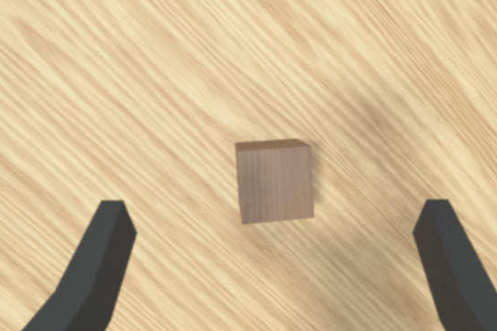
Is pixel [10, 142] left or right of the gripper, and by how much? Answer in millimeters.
160 millimeters to the left

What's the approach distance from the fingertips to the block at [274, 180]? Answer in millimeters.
82 millimeters

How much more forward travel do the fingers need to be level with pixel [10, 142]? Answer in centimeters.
11.0 centimeters

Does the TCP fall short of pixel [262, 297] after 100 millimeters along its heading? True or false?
false

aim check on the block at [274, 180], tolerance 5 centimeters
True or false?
false

